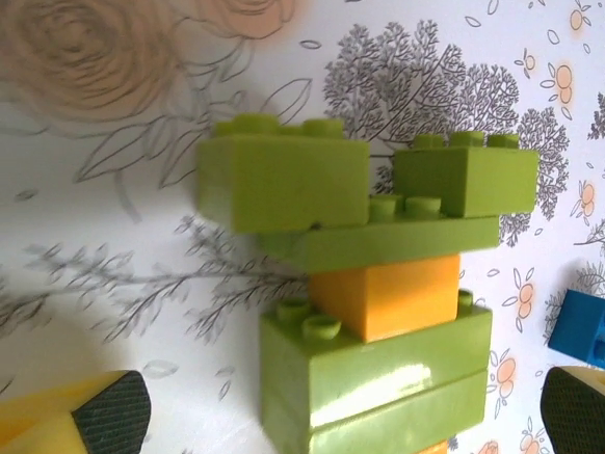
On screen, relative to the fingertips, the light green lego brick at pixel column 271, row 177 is higher.
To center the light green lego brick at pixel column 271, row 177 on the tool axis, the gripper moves 1.5 cm to the left and 4.8 cm up.
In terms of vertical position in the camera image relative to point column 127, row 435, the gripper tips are further up.
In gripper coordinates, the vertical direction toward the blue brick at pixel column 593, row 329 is down.
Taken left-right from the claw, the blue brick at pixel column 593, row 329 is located 11.8 cm to the right.
